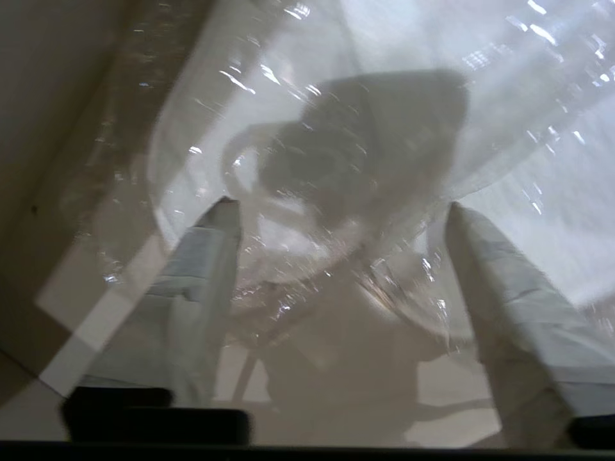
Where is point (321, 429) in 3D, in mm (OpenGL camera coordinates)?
(10, -143, -296)

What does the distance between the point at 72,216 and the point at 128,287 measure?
0.188 ft

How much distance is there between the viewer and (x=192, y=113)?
21.7 cm

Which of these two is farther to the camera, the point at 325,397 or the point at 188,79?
the point at 325,397

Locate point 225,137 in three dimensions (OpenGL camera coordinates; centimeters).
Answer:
(-4.3, 4.8, -21.9)

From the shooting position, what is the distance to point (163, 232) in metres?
0.253

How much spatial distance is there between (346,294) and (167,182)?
0.399ft

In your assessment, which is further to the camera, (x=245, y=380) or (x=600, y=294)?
(x=245, y=380)

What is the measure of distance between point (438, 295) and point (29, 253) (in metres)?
0.261

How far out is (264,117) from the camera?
210 millimetres

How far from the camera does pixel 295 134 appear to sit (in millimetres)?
209

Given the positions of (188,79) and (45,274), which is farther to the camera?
(45,274)

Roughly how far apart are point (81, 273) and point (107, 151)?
0.094 m

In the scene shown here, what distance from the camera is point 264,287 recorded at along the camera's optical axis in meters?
0.253

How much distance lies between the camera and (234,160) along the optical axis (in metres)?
0.223

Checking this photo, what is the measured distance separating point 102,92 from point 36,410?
228 millimetres

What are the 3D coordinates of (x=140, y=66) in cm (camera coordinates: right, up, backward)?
(-8.4, 8.2, -20.9)

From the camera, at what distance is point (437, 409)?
0.264 m

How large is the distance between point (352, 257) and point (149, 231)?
125mm

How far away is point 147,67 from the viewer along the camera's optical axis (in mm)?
209

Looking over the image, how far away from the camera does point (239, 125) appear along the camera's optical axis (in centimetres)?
21.5
